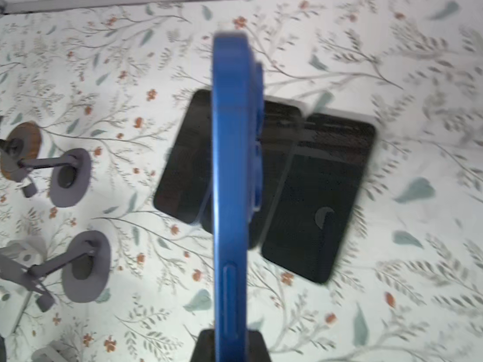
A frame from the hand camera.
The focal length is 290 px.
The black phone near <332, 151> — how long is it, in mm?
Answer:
Looks like 145 millimeters.
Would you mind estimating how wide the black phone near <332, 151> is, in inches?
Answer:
Something like 2.6 inches.
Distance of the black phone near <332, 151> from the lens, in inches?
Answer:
Its depth is about 11.0 inches.
